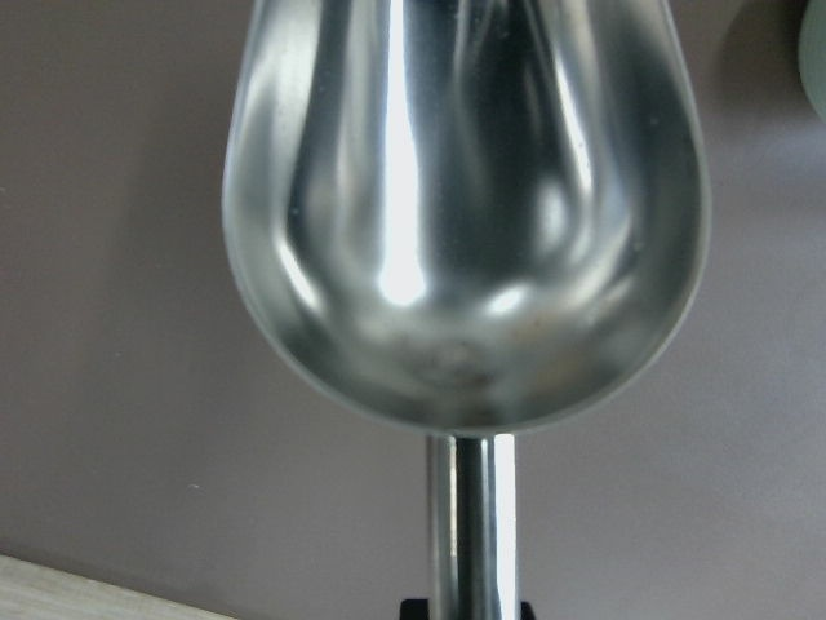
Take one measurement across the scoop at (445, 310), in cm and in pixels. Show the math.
Actual size: about 11.7 cm
Opposite edges: (249, 310), (685, 310)
Apparent size = 685 - 249 = 436 px
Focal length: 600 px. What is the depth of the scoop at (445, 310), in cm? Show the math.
Depth = focal length * actual size / apparent size = 600 * 11.7 / 436 = 16.1 cm
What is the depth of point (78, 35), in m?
0.289
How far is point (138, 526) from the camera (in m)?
0.393
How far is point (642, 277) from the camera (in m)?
0.162
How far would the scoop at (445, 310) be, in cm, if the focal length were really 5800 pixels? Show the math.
Depth = focal length * actual size / apparent size = 5800 * 11.7 / 436 = 155.6 cm
